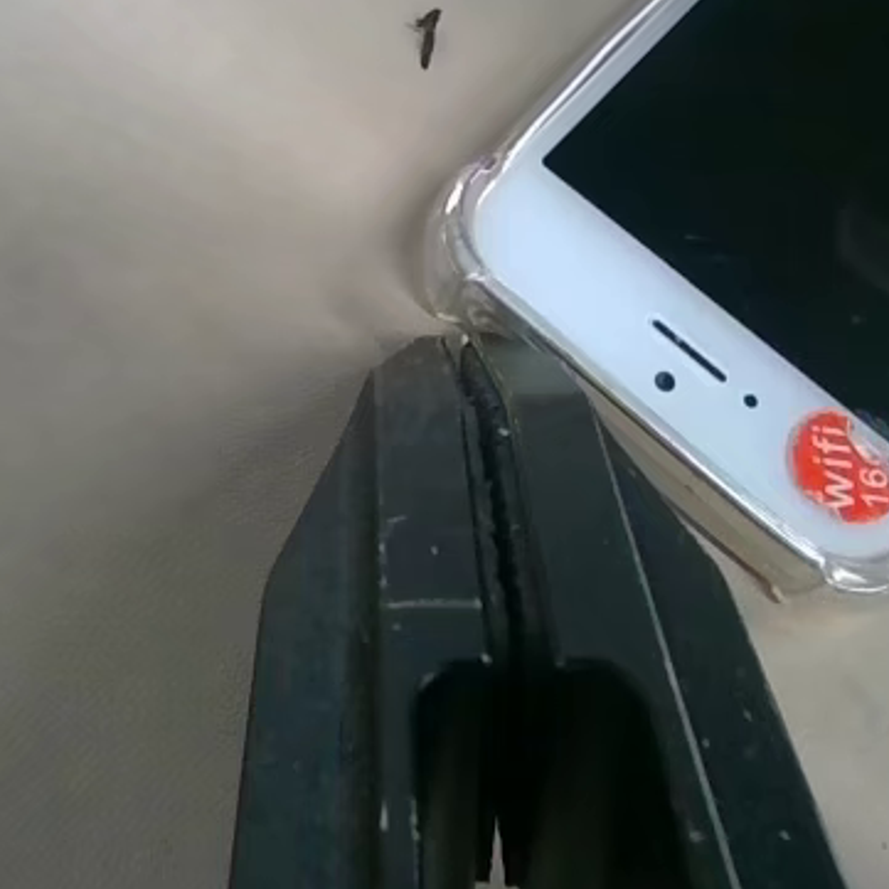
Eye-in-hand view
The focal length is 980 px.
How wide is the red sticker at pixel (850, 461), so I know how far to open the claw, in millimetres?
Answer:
12mm.
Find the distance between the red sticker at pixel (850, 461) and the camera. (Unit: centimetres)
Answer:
9.9cm.
